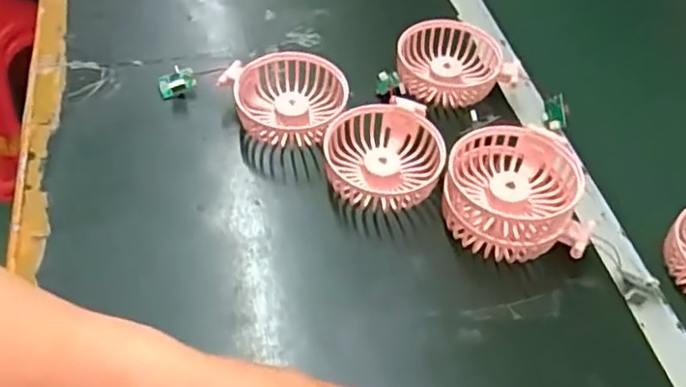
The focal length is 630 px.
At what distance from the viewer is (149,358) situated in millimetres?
277

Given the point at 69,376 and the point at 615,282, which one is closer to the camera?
the point at 69,376

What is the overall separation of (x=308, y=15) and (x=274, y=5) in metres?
0.038

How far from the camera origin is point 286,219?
462 mm

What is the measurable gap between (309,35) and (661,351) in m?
0.394

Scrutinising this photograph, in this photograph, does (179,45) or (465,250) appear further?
(179,45)

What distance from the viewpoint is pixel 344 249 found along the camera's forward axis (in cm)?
44.4

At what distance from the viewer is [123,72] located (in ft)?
1.792

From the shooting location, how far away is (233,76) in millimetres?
501

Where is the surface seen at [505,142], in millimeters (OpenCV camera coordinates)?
(119, -37, 458)

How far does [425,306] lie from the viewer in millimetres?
416

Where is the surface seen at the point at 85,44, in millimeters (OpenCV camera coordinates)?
(-229, -133, 558)

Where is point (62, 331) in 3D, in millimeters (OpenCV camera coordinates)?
(-129, 63, 289)

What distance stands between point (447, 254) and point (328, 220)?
9.0cm

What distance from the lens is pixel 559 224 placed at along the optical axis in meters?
0.417

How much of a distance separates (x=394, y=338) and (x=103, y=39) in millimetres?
372

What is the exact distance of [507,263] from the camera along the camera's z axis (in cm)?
43.3

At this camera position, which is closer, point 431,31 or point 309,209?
point 309,209

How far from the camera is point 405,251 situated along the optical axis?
1.467 feet

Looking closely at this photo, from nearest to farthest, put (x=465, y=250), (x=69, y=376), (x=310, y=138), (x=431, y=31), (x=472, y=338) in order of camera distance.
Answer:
(x=69, y=376) → (x=472, y=338) → (x=465, y=250) → (x=310, y=138) → (x=431, y=31)

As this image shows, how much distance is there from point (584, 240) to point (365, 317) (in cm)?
15.5

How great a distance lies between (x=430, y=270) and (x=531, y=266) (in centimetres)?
7.0

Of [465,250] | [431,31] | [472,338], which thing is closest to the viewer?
[472,338]
